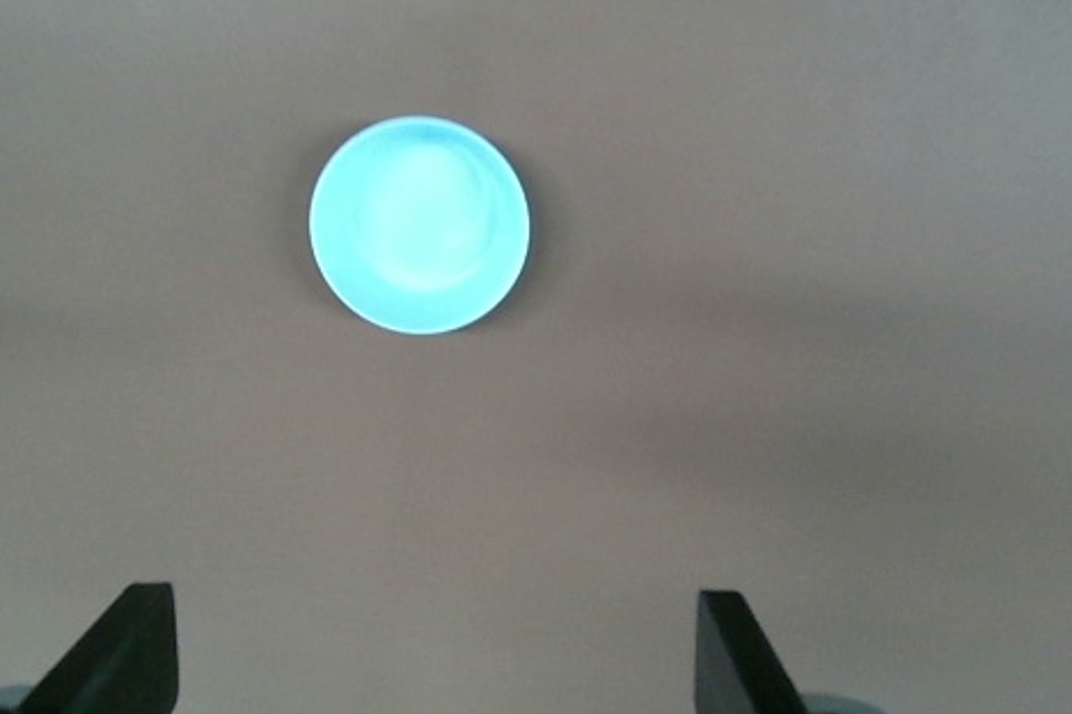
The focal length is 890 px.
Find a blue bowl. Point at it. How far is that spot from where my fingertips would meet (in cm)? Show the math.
Where the fingertips would meet: at (444, 609), depth ≈ 16.4 cm
Blue bowl: at (418, 213), depth ≈ 52.0 cm
Forward = object depth - fingertip depth = 52.0 - 16.4 = 35.6 cm
Right of the fingertips ≈ -3.9 cm
Down from the fingertips ≈ -10.3 cm
Straight-line distance = √(forward² + right² + down²) = √(35.6² + (-3.9)² + (-10.3)²) = 37.3 cm
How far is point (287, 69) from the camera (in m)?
0.50
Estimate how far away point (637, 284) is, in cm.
53.4
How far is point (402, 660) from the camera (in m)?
0.60
